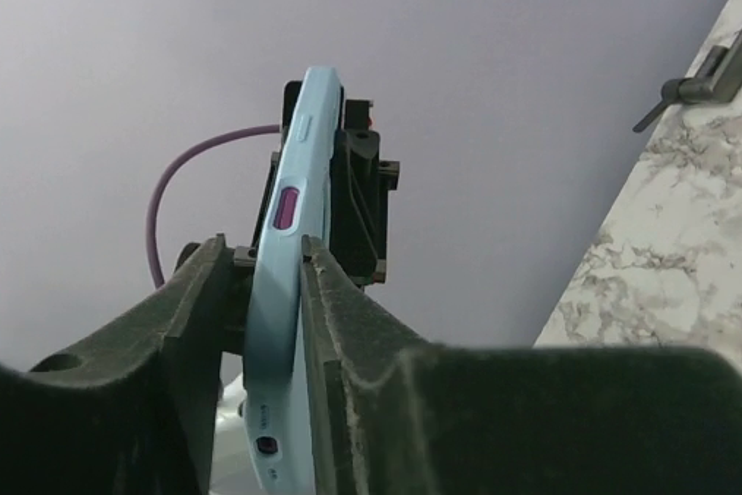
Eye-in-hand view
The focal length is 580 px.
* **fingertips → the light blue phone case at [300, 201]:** 23 mm
